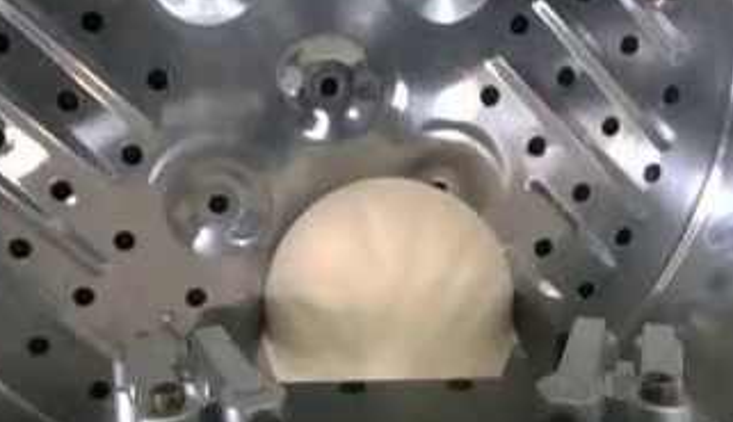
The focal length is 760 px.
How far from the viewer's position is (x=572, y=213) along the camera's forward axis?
0.257 m

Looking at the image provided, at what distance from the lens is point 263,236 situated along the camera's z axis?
24.6cm

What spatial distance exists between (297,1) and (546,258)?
123mm

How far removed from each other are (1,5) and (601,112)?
188 mm

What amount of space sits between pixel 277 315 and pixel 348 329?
22 mm

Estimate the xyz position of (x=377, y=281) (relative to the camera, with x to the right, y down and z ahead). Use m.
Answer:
(0.004, 0.021, 0.234)

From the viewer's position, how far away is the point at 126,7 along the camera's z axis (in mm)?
215

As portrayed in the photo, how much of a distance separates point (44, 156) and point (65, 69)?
2.7cm

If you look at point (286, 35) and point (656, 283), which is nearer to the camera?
point (286, 35)

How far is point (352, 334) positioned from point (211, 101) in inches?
3.27

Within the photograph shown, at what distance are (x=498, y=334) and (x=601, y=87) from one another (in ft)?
0.288

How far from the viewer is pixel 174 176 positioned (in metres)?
0.233

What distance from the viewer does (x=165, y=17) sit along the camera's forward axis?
21.7 centimetres

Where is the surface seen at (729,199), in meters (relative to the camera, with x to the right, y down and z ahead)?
(0.120, -0.004, 0.247)

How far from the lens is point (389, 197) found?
24.1 centimetres

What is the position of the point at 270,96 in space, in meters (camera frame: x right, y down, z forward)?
(-0.030, -0.035, 0.231)

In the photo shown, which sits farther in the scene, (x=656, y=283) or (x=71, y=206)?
(x=656, y=283)

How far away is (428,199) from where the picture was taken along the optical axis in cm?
24.2

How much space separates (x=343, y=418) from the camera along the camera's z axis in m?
0.157

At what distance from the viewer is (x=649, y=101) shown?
250 mm
